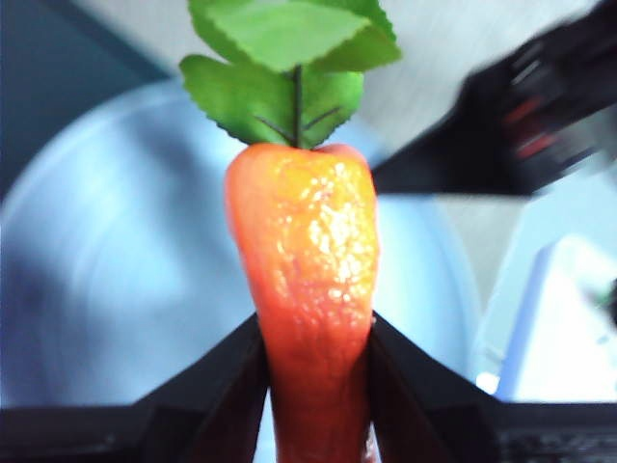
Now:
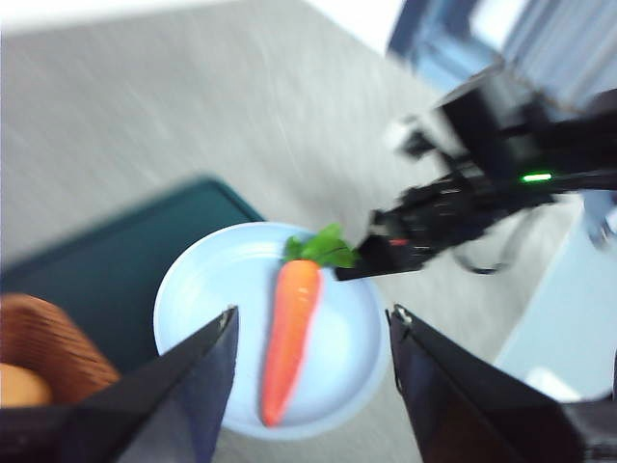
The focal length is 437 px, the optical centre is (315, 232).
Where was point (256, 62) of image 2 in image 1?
out of view
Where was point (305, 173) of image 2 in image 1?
out of view
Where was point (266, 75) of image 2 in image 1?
out of view
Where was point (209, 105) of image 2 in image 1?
out of view
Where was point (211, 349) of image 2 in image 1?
on the gripper
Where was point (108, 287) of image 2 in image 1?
out of view
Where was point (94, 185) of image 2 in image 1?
out of view
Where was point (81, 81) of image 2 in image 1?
out of view
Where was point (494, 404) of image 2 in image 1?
on the gripper
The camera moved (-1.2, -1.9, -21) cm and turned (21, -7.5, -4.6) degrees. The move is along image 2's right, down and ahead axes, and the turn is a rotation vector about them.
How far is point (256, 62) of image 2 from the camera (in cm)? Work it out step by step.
Match in image 1: out of view, so can't triangulate
Estimated depth ≈ 78.1 cm
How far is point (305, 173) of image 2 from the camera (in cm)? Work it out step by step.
Match in image 1: out of view, so can't triangulate
Estimated depth ≈ 62.9 cm
